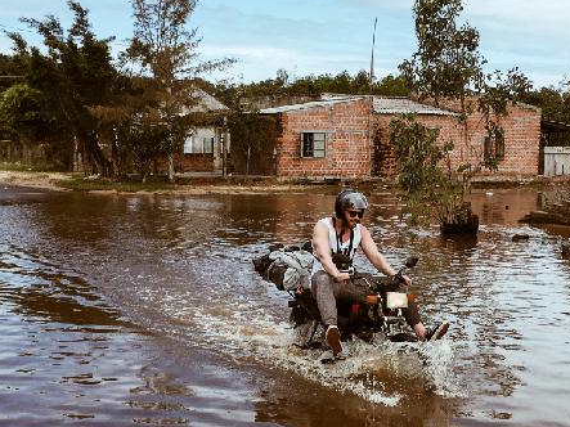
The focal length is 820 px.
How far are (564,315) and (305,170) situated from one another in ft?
107

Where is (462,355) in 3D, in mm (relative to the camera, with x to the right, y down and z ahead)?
(1812, 1449, 8226)

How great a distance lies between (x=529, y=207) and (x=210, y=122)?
19.4 m

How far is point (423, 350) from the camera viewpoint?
25.3 feet

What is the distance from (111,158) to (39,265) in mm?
31424

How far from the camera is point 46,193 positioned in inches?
1334

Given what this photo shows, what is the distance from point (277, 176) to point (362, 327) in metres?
34.6

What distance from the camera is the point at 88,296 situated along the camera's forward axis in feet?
38.7

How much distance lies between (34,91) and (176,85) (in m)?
12.3

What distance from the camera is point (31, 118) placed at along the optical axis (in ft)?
167

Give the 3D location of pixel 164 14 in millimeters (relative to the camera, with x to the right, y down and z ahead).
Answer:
(-5832, -9635, 40859)

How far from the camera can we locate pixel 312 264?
8.63 metres

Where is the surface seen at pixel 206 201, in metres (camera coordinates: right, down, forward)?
(-3.05, -0.47, 32.47)

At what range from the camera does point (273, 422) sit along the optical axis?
20.2 ft

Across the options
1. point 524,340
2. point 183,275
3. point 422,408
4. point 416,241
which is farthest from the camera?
point 416,241

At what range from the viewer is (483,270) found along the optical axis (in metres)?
14.4

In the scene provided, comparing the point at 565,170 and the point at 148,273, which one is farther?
the point at 565,170

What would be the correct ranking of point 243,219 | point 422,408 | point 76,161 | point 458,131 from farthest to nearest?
1. point 76,161
2. point 458,131
3. point 243,219
4. point 422,408

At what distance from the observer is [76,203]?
2951 cm

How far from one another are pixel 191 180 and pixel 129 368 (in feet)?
113

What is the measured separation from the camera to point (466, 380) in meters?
7.34

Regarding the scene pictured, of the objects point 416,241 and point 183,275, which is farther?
point 416,241

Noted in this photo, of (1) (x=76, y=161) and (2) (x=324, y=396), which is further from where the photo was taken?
(1) (x=76, y=161)
